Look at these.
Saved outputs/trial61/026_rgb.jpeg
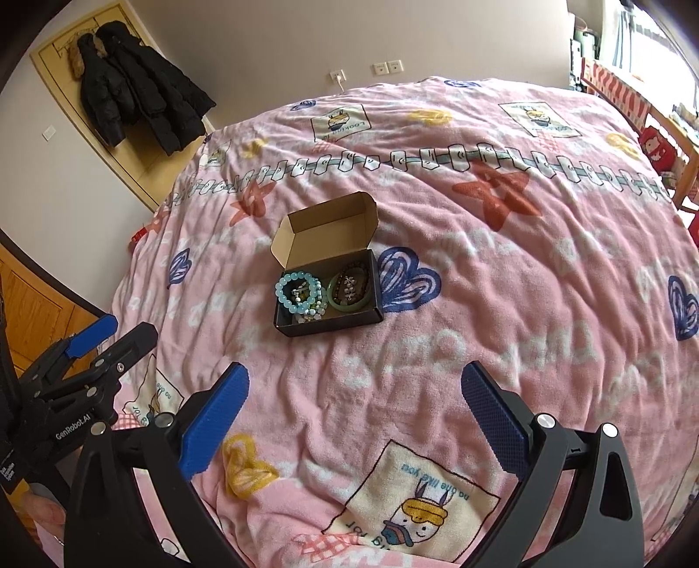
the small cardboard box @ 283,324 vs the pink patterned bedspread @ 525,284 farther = The small cardboard box
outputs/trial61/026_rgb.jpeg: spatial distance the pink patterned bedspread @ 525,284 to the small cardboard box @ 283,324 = 350mm
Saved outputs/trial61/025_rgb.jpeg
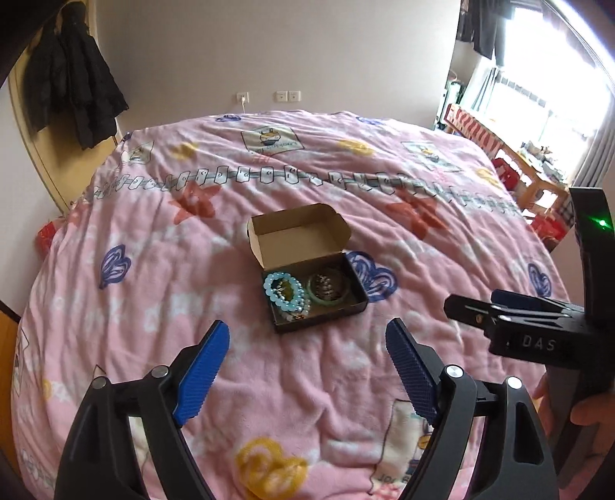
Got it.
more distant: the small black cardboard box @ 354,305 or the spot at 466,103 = The spot at 466,103
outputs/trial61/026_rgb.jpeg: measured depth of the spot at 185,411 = 75mm
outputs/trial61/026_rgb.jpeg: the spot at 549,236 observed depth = 323mm
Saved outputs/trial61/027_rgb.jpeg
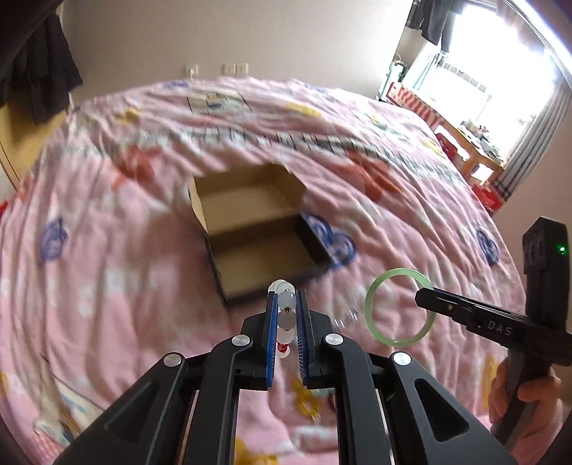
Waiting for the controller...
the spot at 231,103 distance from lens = 551mm
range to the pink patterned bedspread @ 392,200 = 440mm
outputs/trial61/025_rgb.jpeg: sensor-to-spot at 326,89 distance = 1384mm
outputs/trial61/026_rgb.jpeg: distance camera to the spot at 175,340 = 451mm
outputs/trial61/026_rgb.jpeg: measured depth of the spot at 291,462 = 301mm
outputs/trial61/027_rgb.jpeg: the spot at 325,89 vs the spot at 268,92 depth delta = 104mm
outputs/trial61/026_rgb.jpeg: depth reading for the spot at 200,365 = 411mm
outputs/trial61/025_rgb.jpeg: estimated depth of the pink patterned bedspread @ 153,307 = 355mm
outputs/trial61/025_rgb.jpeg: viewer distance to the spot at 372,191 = 544mm
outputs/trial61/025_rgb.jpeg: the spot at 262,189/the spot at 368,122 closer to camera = The spot at 262,189
